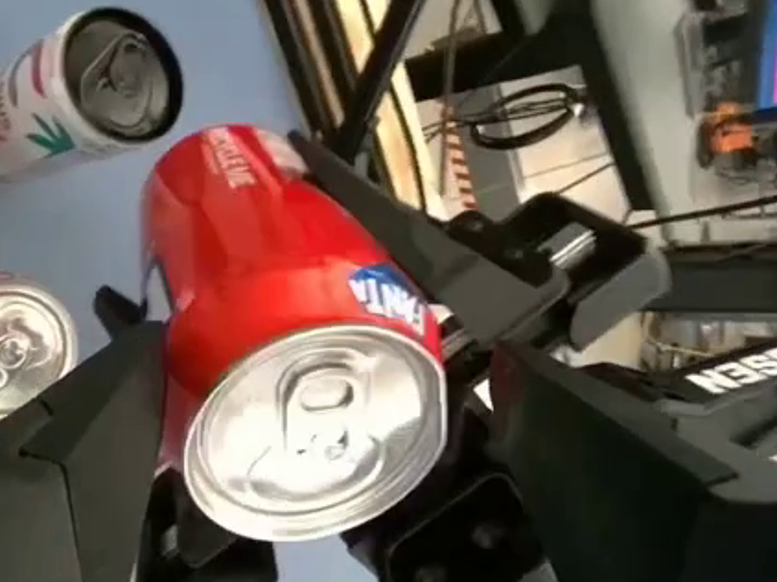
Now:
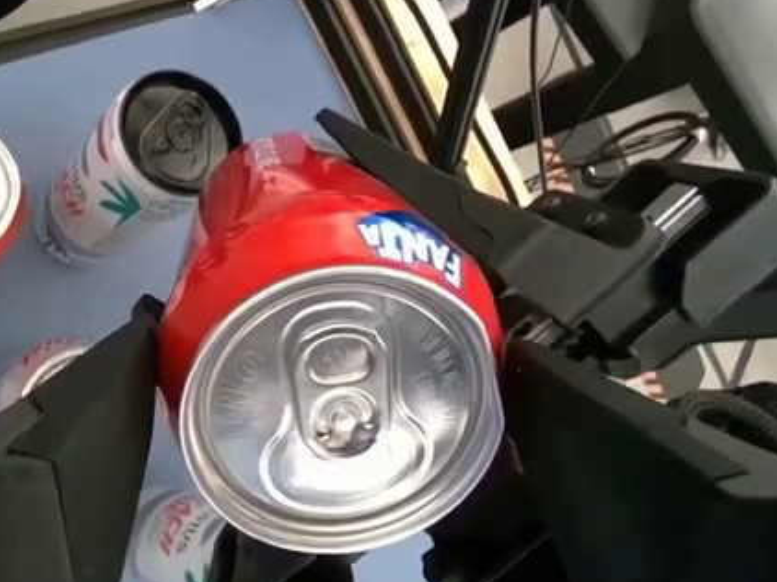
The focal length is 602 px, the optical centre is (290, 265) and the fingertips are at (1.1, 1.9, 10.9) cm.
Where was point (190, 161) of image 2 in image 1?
[131, 106]
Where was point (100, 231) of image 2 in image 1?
[20, 160]
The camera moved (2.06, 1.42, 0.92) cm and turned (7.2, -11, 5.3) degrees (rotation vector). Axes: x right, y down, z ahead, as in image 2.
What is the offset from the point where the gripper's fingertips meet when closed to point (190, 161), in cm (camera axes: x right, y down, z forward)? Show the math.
Match in image 1: (131, 106)
Lens distortion: small
Without the rotation = (131, 106) rotated by (-7.2, 11, -5.3) degrees = (243, 198)
Disparity in x = 243 - 190 = 53 px
Pixels from centre = 243 - 290 = -47 px
Depth = (focal length × move right - pixels from centre × move ahead) / disparity = (602 × 2.06 - (-47) × 0.92) / 53 = (1240.12 - (-43.24)) / 53 = 1283.36 / 53 = 24.2 cm
Right of the camera = (x - centre x) × depth / focal length = (190 - 290) × 24.2 / 602 = -4.0 cm
Down from the camera = (y - centre y) × depth / focal length = (161 - 265) × 24.2 / 602 = -4.2 cm
Offset = (right, down, depth) - fingertips = (-4.0, -4.2, 24.2) - (1.1, 1.9, 10.9) = (-5.1, -6.1, 13.3) cm
Would the fingertips close on that exact spot? no
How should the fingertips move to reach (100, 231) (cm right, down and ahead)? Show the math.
Match in image 1: (20, 160)
Lens distortion: small
Without the rotation = (20, 160) rotated by (-7.2, 11, -5.3) degrees = (147, 259)
Disparity in x = 147 - 100 = 47 px
Pixels from centre = 147 - 290 = -143 px
Depth = (focal length × move right - pixels from centre × move ahead) / disparity = (602 × 2.06 - (-143) × 0.92) / 47 = (1240.12 - (-131.56)) / 47 = 1371.68 / 47 = 29.2 cm
Right of the camera = (x - centre x) × depth / focal length = (100 - 290) × 29.2 / 602 = -9.2 cm
Down from the camera = (y - centre y) × depth / focal length = (231 - 265) × 29.2 / 602 = -1.6 cm
Offset = (right, down, depth) - fingertips = (-9.2, -1.6, 29.2) - (1.1, 1.9, 10.9) = (-10.3, -3.5, 18.3) cm
Would the fingertips close on that exact spot? no
